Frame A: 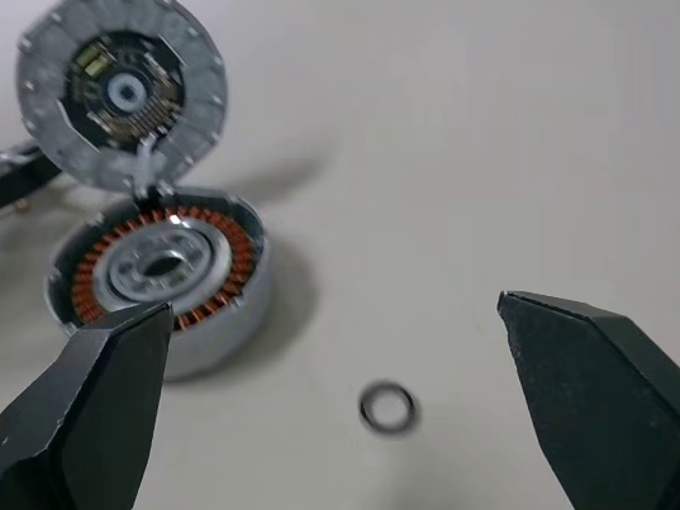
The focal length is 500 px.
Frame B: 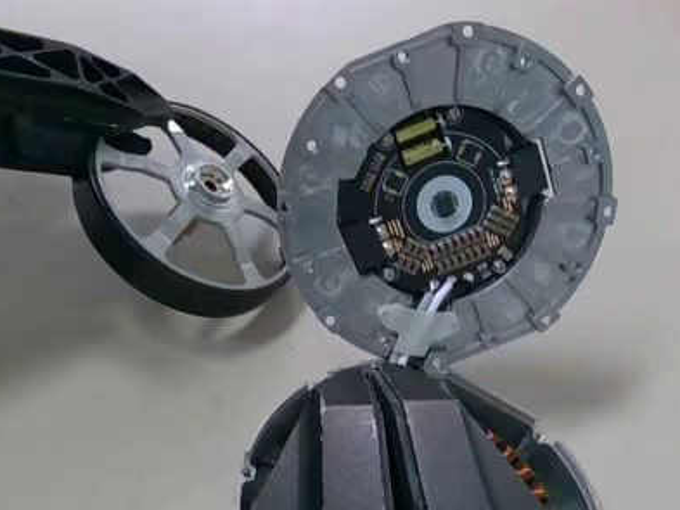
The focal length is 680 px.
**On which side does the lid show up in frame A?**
Left

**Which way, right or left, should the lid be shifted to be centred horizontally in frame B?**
Left

